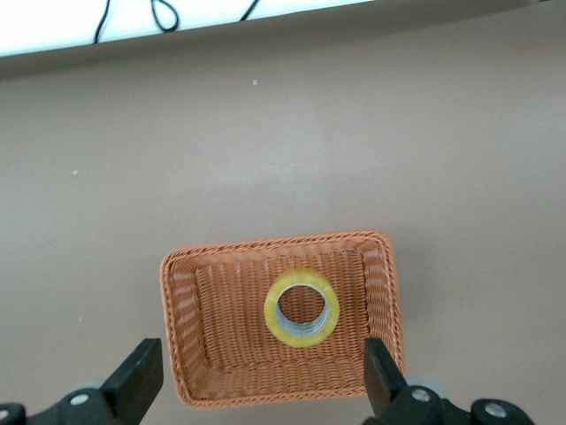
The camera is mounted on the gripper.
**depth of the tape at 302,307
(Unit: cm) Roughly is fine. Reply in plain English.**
The distance between the camera and the tape at 302,307 comes out to 56cm.

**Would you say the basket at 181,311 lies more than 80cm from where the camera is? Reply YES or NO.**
NO

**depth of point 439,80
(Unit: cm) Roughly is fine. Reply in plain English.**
The scene depth at point 439,80 is 55cm.

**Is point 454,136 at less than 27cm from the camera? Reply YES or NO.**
NO

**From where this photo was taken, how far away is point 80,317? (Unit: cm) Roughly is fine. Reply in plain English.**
The distance from the camera to point 80,317 is 57cm.

